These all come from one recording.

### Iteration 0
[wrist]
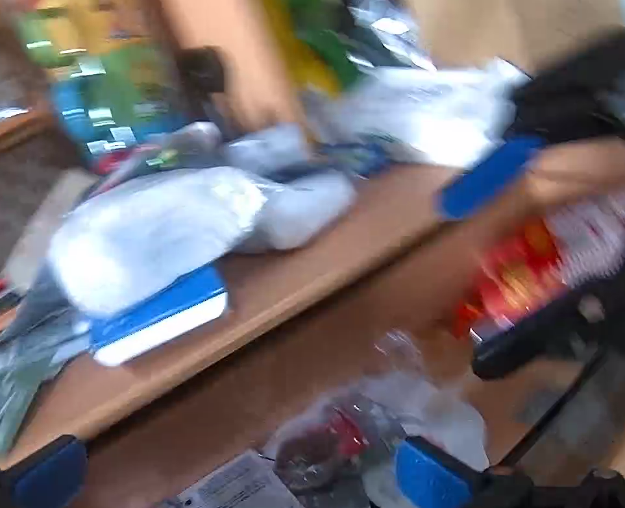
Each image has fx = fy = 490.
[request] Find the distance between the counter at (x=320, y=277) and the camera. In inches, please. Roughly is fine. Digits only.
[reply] 9
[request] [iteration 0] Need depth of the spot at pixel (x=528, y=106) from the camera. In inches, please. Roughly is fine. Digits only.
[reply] 8
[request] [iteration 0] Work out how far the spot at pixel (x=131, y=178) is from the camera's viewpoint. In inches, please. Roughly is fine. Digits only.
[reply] 8

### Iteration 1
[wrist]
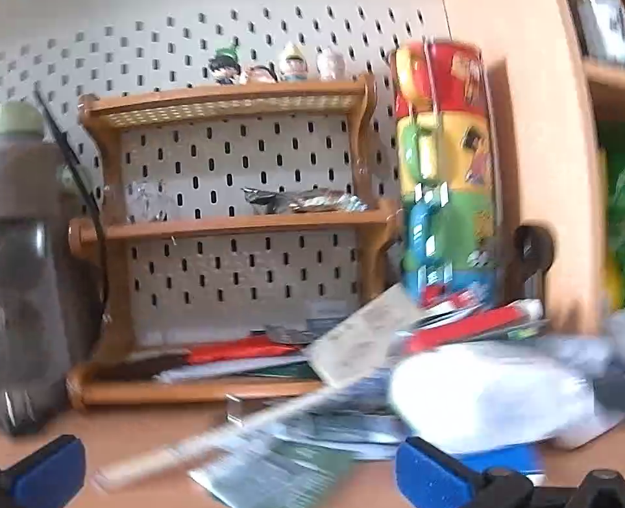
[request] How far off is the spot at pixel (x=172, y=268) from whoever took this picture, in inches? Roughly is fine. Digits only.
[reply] 22
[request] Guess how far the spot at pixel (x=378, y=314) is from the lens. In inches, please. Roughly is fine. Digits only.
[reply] 15
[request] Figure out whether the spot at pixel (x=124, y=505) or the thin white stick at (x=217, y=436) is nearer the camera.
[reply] spot at pixel (x=124, y=505)
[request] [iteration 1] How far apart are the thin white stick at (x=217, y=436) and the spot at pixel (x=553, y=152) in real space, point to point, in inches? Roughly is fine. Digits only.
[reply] 15
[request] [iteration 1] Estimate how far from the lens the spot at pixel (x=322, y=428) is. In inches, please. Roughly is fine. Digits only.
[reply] 12
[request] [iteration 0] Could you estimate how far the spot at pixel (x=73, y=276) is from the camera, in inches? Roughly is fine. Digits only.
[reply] 7
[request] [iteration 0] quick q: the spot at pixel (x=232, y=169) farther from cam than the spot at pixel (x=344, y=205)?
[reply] No
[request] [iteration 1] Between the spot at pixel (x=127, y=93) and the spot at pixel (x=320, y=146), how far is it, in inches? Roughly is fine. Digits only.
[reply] 10
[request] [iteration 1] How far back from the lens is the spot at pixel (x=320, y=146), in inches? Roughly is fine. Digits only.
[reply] 22
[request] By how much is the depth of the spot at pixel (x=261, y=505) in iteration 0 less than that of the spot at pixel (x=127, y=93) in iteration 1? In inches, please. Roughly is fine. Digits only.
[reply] 8
